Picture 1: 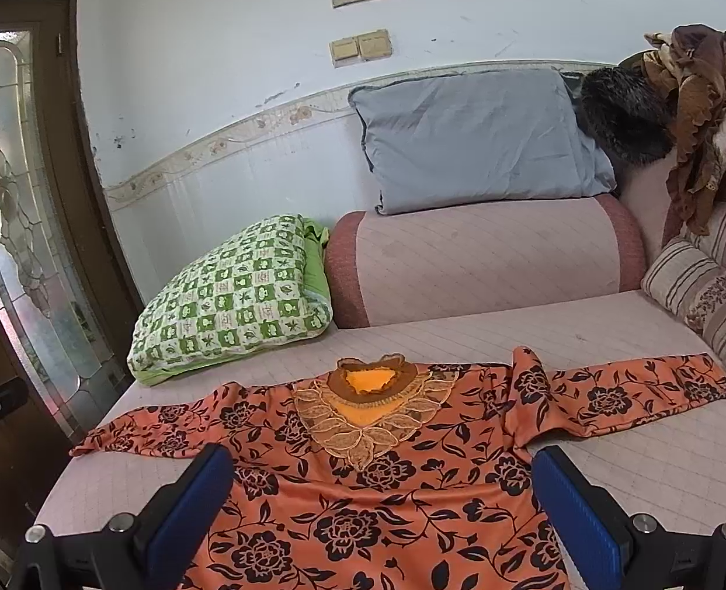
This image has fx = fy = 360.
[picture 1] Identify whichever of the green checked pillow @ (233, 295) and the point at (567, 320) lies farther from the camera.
the green checked pillow @ (233, 295)
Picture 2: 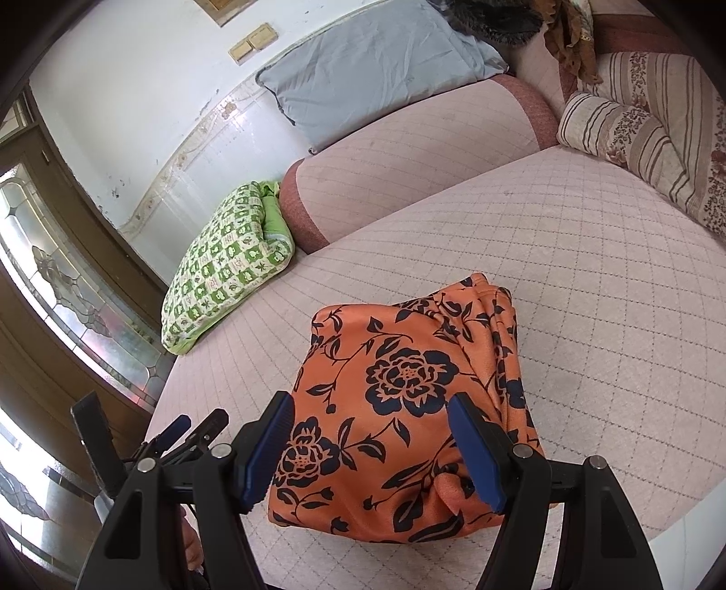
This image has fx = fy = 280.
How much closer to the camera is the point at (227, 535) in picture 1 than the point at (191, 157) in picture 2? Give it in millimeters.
463 millimeters
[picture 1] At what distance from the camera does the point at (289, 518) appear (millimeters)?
about 351 millimeters
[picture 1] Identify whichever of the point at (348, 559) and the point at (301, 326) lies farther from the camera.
the point at (301, 326)
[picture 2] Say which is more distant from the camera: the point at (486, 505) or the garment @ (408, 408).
the garment @ (408, 408)
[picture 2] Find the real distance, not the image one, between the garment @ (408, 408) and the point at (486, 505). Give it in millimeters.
about 91 millimeters
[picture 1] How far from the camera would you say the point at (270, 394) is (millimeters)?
about 598 millimeters
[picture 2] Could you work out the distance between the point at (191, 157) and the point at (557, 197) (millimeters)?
about 1186 millimeters
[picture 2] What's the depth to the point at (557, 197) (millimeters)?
about 344 millimeters
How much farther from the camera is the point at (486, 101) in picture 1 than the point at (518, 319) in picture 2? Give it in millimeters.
517 millimeters
